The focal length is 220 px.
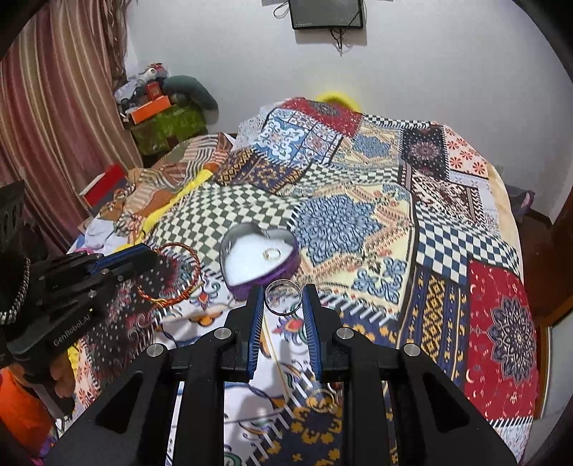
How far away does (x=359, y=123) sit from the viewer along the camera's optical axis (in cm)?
62.6

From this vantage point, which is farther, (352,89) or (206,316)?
(352,89)

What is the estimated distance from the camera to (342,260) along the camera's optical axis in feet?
0.831

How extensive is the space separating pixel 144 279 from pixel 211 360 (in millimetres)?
316

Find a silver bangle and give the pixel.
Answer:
(283, 313)

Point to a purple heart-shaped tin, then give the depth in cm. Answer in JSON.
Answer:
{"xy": [286, 263], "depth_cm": 25.0}

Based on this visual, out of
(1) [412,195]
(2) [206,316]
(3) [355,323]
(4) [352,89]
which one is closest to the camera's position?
(3) [355,323]

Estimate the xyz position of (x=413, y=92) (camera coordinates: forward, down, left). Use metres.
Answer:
(0.906, -0.840, -0.781)

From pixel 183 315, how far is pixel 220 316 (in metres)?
0.050

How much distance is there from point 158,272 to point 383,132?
2.347 ft

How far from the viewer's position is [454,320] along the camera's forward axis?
170 millimetres

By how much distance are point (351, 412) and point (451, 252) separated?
0.267m

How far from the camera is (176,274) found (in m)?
0.291

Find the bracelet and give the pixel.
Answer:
[194,283]

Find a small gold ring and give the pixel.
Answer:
(272,253)

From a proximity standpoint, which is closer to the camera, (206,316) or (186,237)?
(206,316)

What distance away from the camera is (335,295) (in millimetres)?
203

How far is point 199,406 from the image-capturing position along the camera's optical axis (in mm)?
45

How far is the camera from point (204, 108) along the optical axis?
145.1 cm

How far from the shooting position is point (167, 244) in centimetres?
34.9

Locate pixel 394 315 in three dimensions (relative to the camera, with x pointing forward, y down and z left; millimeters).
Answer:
(182, 75, -110)
